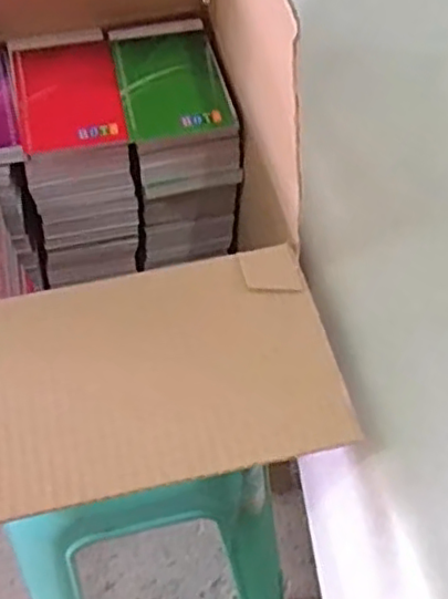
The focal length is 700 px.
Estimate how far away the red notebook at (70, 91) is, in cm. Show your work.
Edges: (17, 106), (120, 92)
Physical size ≈ 8.2 cm
Size in the image = √((120 − 17)² + (106 − 92)²) = 104 px
Depth = focal length × physical size / size in the image = 700 × 8.2 / 104 = 55.2 cm
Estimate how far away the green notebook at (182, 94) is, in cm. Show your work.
Edges: (121, 97), (225, 83)
Physical size ≈ 8.4 cm
Size in the image = √((225 − 121)² + (97 − 83)²) = 105 px
Depth = focal length × physical size / size in the image = 700 × 8.4 / 105 = 56.0 cm
